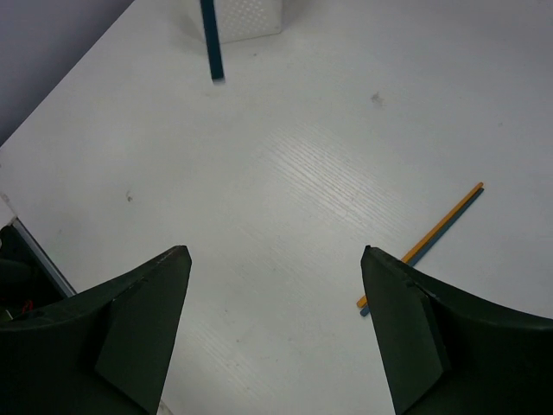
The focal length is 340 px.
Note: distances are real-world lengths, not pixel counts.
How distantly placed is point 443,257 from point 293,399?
0.212 m

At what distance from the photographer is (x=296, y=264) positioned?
38.6 cm

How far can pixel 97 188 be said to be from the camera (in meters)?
0.492

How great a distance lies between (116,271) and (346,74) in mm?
397

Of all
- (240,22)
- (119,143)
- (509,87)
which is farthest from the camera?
(119,143)

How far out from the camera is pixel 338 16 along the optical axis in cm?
47.8

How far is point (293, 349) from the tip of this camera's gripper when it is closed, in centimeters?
24.9

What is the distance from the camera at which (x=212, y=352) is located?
0.379 m

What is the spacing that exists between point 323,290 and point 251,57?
34.4cm

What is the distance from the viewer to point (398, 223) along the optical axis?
1.219 feet

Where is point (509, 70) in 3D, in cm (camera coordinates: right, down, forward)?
(27.6, -15.8, 39.3)

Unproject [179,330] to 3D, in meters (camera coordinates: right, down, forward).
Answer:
(-0.110, 0.146, 0.397)

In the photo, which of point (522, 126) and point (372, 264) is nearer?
point (372, 264)

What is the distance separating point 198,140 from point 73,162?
21.1 centimetres

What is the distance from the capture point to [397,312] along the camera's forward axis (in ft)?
0.343

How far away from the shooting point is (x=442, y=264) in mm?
348

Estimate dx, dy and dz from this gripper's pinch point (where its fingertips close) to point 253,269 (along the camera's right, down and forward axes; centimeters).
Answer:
(-2.3, 5.3, 24.8)

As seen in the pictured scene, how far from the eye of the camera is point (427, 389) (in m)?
0.084

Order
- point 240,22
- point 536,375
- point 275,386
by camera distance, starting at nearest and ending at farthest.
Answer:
point 536,375
point 275,386
point 240,22

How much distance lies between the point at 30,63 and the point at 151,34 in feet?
0.699

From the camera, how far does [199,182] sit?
1.479 feet

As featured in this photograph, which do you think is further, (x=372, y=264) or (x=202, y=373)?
(x=202, y=373)

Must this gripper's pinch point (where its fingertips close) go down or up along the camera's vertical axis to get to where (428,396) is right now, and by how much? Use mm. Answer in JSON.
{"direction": "down", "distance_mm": 27}

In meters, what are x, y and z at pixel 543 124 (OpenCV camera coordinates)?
(0.294, -0.089, 0.365)

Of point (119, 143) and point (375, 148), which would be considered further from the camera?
point (119, 143)

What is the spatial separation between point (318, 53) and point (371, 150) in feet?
0.546

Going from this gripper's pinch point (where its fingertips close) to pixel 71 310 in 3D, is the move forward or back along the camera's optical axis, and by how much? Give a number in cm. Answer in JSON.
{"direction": "back", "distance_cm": 7.1}
